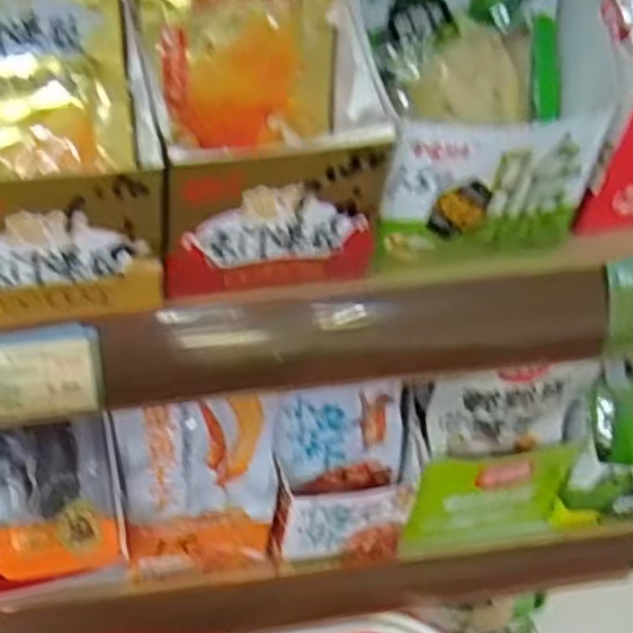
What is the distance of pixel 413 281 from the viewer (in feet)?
1.202

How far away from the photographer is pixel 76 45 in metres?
0.311

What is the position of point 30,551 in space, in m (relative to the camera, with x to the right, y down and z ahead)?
(-0.139, 0.114, 0.368)

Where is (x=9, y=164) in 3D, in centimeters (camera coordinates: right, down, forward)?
(-11.7, -5.7, 30.7)

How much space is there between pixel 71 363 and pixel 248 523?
0.177 m

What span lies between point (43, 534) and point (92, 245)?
0.548 feet

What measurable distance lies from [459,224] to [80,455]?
0.211 m

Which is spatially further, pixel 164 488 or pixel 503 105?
pixel 164 488

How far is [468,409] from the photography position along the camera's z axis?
447 millimetres

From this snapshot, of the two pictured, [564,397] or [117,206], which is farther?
[564,397]

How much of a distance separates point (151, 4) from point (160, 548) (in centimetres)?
25.9

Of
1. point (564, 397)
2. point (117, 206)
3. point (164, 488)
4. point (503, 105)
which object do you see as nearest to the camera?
point (117, 206)

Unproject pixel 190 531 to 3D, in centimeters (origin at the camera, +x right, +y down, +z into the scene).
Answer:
(-6.8, 11.6, 42.3)

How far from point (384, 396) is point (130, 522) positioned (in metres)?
0.146

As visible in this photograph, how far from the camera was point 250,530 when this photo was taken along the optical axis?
442 millimetres

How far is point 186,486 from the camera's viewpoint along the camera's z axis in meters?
0.405

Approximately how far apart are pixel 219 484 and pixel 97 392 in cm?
12.9

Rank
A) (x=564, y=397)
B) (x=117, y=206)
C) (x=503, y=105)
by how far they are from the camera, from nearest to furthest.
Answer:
(x=117, y=206) < (x=503, y=105) < (x=564, y=397)

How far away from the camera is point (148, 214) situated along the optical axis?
29.0 centimetres

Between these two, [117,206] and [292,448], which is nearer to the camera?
[117,206]

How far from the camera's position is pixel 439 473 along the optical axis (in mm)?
453

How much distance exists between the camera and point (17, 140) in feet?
1.008

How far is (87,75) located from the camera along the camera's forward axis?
12.34 inches
